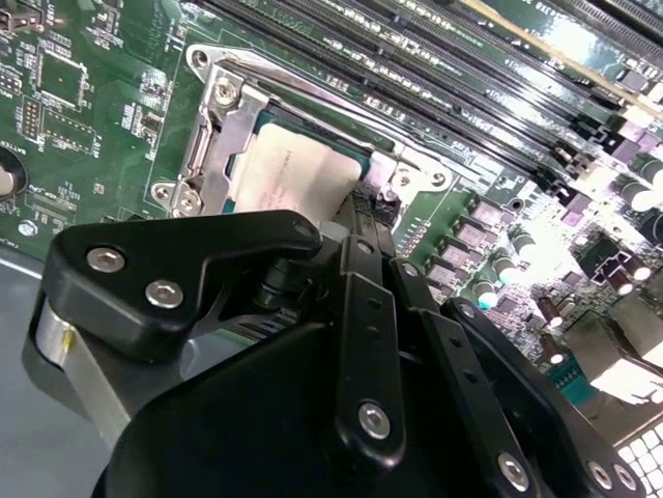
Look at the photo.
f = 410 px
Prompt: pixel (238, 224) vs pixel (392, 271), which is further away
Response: pixel (392, 271)

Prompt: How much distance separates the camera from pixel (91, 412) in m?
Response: about 0.069 m

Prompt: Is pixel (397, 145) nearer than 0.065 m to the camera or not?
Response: no

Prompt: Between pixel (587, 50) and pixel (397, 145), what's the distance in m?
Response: about 0.064 m

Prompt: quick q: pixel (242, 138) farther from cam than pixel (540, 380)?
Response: yes

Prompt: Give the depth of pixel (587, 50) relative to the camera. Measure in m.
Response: about 0.125 m

